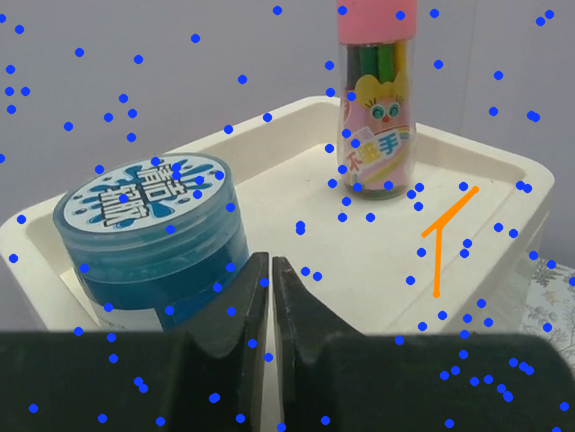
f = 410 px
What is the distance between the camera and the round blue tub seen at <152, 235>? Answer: Approximately 122 millimeters.
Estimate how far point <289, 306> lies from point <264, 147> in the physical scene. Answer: I'd say 230 millimeters.
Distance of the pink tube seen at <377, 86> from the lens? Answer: Estimated at 227 millimeters.
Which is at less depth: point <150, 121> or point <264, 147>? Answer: The nearer one is point <150, 121>.
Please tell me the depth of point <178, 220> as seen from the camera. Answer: The depth is 124 millimeters.
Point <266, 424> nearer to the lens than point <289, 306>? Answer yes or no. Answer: No.
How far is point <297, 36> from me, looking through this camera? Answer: 341 millimeters, roughly.
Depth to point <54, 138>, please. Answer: The depth is 233 millimeters.
